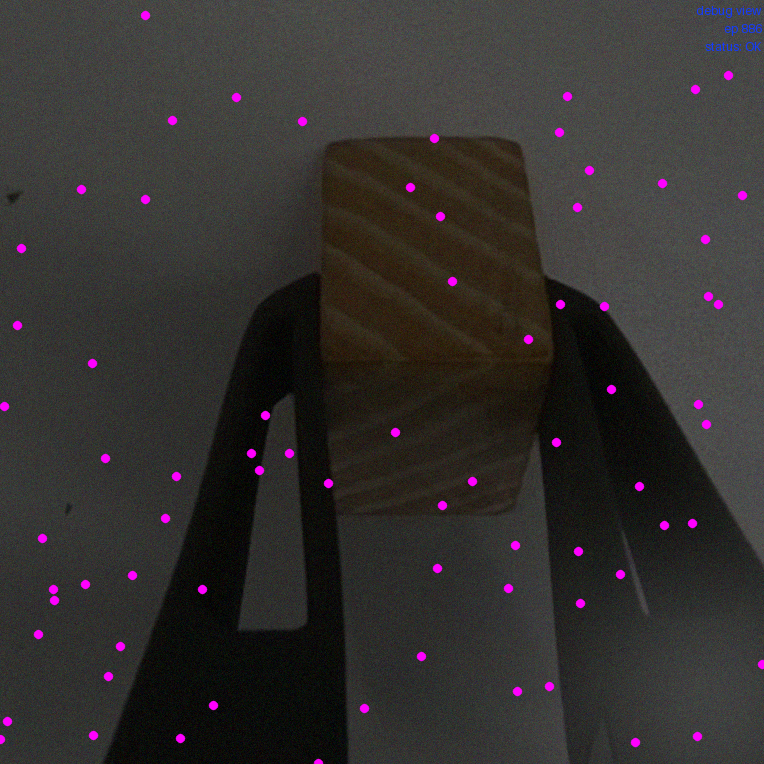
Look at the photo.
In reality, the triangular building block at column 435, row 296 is 0.025 meters wide.
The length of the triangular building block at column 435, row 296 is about 0.048 meters.
